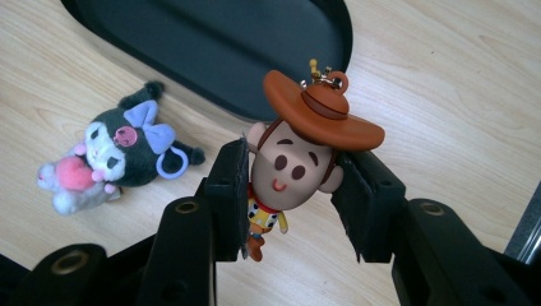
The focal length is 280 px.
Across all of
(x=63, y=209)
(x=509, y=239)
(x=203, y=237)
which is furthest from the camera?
(x=509, y=239)

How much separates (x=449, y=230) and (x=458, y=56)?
29.1cm

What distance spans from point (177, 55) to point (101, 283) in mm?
261

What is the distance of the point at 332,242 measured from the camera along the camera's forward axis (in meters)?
0.273

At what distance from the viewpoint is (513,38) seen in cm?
28.3

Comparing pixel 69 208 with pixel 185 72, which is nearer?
pixel 69 208

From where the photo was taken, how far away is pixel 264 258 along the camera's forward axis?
0.272 m

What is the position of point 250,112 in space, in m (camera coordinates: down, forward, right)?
(-0.040, 0.276, -0.019)

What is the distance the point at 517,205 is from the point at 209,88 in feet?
1.083

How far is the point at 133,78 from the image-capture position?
27.9 cm

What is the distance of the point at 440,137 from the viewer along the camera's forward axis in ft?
0.912

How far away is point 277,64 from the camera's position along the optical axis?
0.911 ft

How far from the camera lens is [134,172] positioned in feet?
0.759

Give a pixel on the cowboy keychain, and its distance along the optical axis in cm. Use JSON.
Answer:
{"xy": [300, 158], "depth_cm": 8.9}

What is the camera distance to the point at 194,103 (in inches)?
10.94

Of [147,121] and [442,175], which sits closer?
[147,121]

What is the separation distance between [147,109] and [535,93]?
0.380 metres

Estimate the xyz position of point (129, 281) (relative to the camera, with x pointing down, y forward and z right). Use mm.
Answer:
(29, 61, -31)
